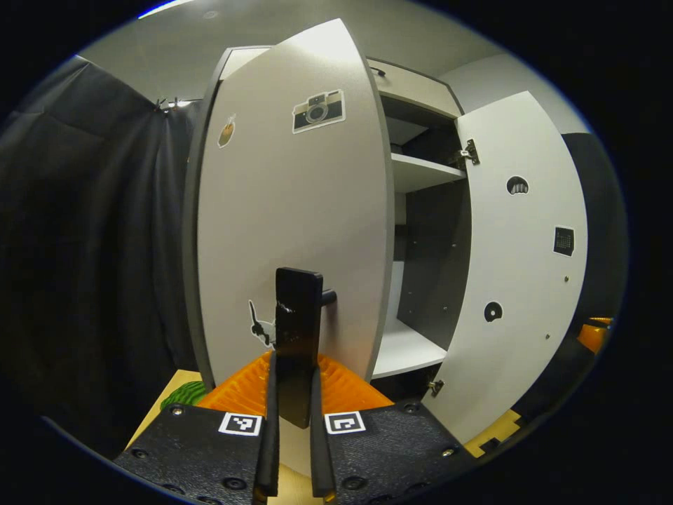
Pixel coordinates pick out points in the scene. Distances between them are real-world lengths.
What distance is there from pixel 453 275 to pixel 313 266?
1.251 feet

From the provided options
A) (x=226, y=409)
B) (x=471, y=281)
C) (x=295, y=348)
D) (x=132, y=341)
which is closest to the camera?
(x=226, y=409)

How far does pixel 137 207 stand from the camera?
545 mm

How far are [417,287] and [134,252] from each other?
0.911 m

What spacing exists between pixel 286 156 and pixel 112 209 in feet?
2.484

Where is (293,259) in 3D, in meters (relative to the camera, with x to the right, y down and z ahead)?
(-0.027, 0.005, 0.140)

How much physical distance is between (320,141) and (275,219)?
66mm

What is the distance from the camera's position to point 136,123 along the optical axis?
45.5 centimetres

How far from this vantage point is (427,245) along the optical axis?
0.504 meters

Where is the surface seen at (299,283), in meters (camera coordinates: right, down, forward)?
(-0.018, 0.017, 0.106)

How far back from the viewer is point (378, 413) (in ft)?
0.215

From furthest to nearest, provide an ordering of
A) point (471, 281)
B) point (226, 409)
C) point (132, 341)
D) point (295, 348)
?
point (132, 341), point (471, 281), point (295, 348), point (226, 409)

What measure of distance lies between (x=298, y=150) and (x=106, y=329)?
83.7cm

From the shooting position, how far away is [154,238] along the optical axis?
1.987ft

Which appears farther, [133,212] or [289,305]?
[133,212]

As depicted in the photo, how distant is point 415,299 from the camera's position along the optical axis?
1.793ft

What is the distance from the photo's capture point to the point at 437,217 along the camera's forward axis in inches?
18.17

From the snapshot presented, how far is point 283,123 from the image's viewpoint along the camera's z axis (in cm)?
13.5

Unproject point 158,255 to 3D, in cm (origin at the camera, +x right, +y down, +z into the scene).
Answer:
(-62.5, 1.0, 61.4)

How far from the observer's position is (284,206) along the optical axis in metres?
0.140

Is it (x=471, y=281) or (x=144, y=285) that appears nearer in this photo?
(x=471, y=281)

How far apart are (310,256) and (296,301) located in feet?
0.122
